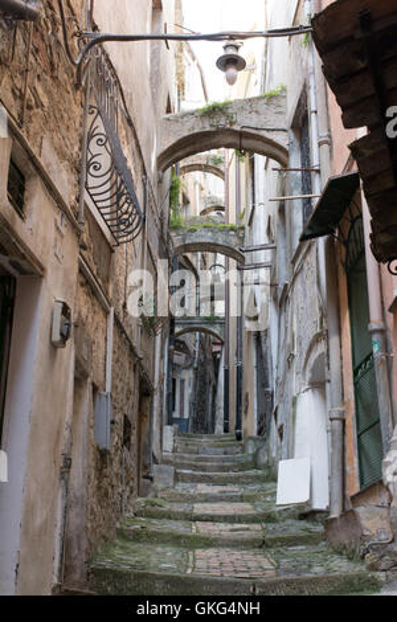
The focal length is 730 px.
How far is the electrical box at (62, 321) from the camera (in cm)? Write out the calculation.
Edges: (62, 300), (60, 347)
Actual size ≈ 30.4 cm
Size in the image = √((62 - 60)² + (347 - 300)²) = 47 px
Distance from the camera = focal length × actual size / size in the image = 730 × 30.4 / 47 = 472.2 cm
